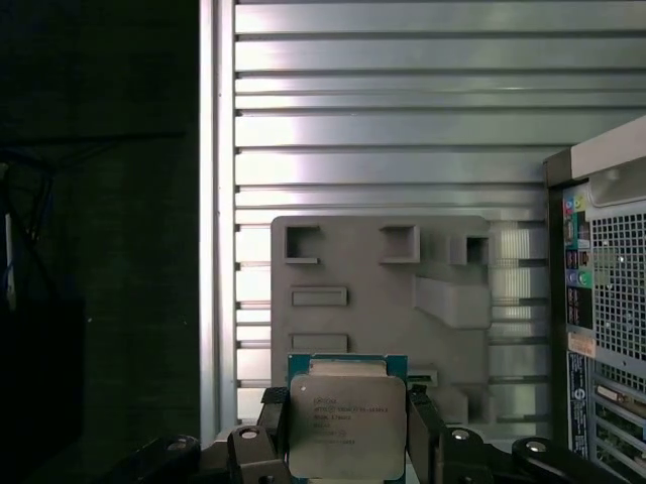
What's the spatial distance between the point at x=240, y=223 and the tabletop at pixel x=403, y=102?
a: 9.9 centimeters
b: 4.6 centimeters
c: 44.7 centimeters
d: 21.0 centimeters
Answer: d: 21.0 centimeters
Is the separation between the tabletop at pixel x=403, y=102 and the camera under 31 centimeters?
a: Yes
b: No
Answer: b: No
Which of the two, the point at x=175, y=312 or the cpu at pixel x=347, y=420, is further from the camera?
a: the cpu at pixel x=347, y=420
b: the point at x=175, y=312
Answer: b: the point at x=175, y=312
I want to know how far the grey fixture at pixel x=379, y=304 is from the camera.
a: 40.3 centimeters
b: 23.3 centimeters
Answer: a: 40.3 centimeters
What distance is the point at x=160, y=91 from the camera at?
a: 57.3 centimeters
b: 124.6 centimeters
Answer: b: 124.6 centimeters
